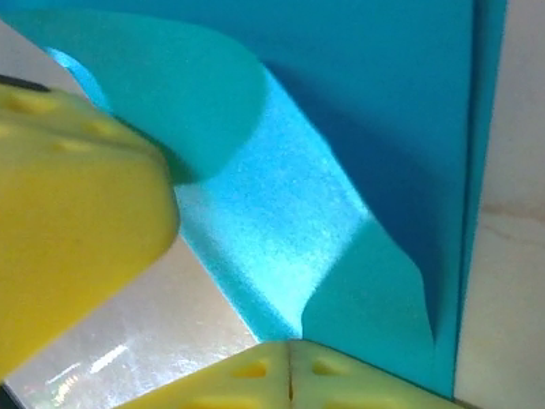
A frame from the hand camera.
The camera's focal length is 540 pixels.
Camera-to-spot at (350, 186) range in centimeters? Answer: 6.8
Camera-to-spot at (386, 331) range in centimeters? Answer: 7.5
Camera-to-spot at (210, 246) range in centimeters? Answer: 9.7
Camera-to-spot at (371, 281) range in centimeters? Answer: 7.3
